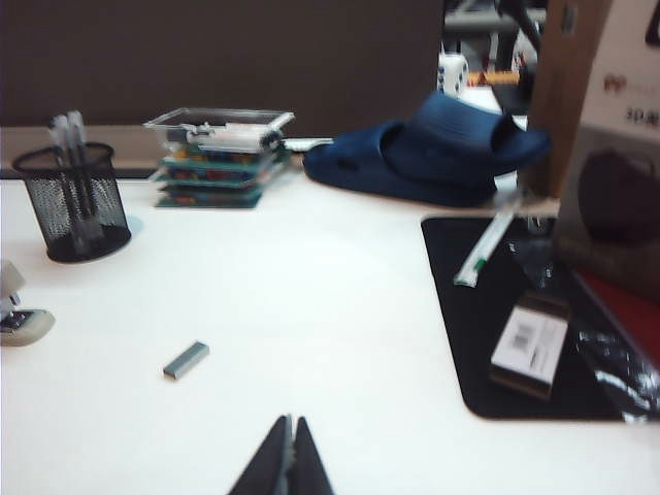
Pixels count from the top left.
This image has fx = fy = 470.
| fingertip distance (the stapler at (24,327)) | 364 mm. |
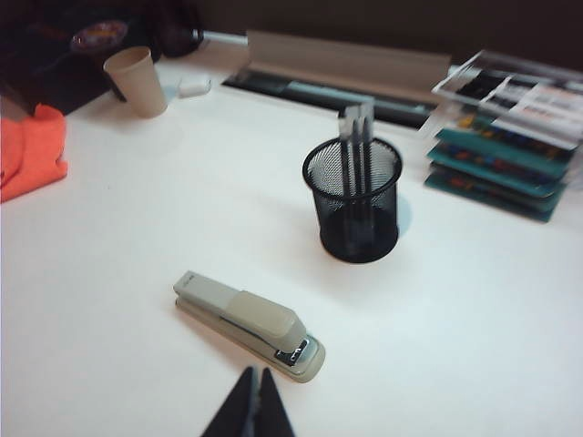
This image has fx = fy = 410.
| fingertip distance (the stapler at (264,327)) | 236 mm. |
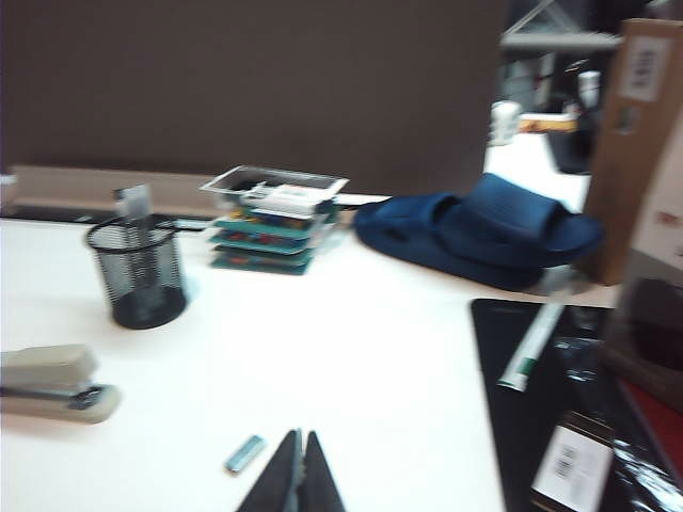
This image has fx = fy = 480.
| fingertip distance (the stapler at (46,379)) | 391 mm. |
